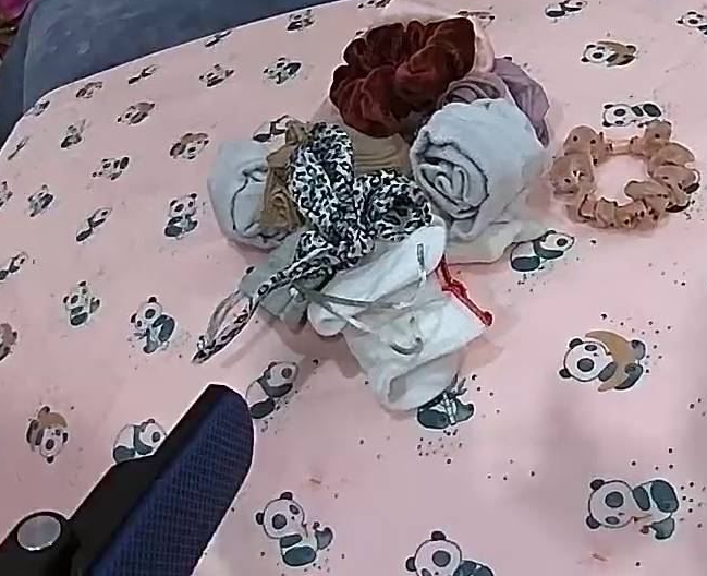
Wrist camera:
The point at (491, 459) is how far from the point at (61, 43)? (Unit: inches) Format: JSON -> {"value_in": 27.5}
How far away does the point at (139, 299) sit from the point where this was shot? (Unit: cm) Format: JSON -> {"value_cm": 39.1}
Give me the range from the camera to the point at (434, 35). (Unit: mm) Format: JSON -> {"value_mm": 322}
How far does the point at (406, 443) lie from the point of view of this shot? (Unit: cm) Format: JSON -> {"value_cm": 28.0}
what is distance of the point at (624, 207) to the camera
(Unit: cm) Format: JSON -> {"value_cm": 29.8}
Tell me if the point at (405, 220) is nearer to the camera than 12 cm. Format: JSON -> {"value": false}
